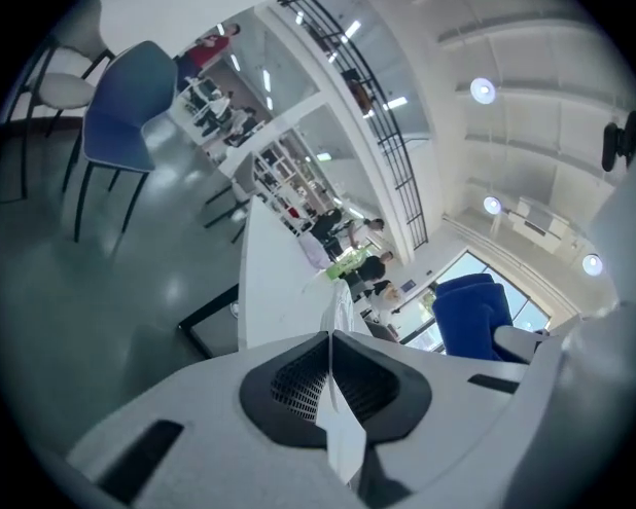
Query: Is the camera more than 0.97 meters away from point 258,150? True or false?
Result: true
Query: Depth to point 418,138, please. Give it in m.
Result: 3.64 meters
Query: Which is the closer of the two, point 296,114 or point 408,164?
Result: point 296,114
Query: In this picture, how far from the camera is point 437,257 in m?
Result: 4.49 meters
Query: Report the depth value at point 459,315. Give it in m.
Result: 0.11 meters
Query: what depth is point 467,263 at
Give it in m.
Result: 3.93 meters
